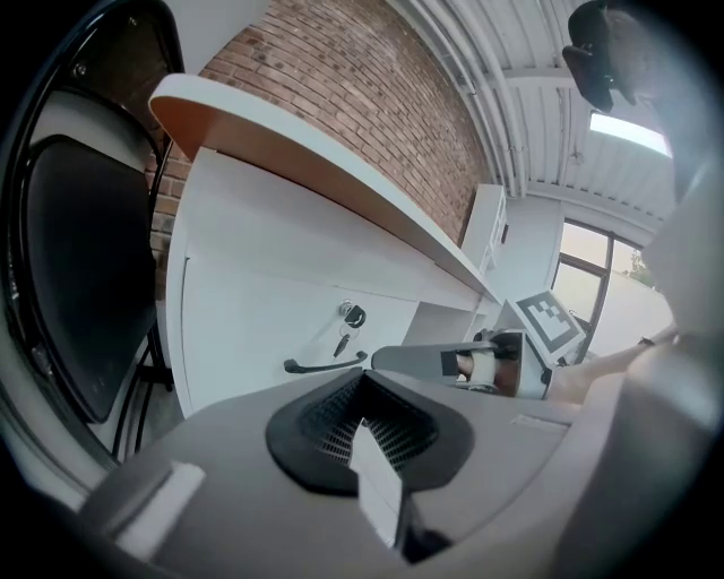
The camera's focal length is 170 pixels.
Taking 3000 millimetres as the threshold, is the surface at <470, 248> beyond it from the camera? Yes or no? no
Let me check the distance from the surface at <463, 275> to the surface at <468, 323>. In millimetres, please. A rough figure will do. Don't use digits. four hundred fifty-eight millimetres
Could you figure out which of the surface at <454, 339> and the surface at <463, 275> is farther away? the surface at <454, 339>
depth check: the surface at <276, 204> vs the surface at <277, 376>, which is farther the surface at <277, 376>
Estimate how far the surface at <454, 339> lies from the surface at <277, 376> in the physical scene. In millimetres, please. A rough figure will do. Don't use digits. seven hundred forty millimetres
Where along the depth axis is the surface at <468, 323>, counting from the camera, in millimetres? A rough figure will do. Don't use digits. six hundred fifty-seven millimetres
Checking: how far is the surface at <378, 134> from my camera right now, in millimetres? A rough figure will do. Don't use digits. seven hundred ten millimetres
